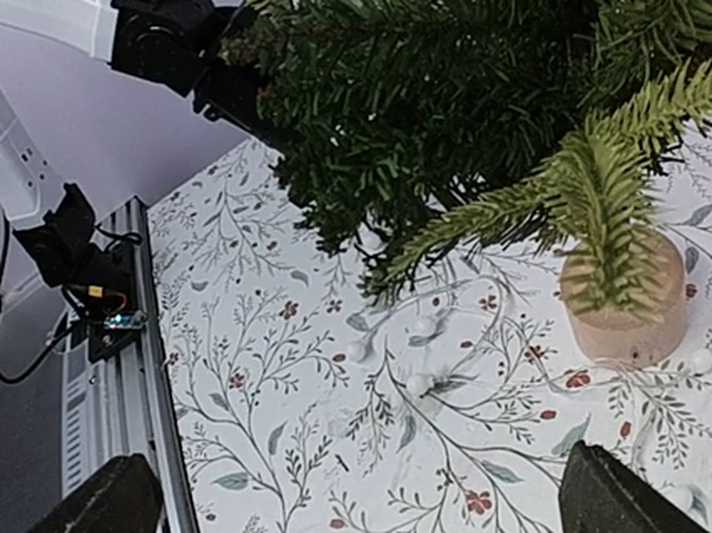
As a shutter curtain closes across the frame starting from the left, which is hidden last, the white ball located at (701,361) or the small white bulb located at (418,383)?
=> The white ball.
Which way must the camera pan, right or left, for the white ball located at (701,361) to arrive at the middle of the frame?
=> Right.
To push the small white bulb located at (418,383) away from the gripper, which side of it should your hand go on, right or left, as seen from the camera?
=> Left.
